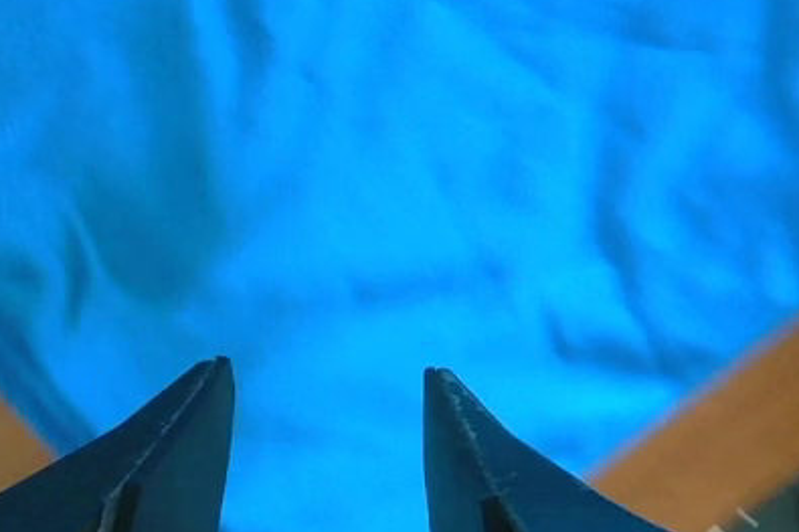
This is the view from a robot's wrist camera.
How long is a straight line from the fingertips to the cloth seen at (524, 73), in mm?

108

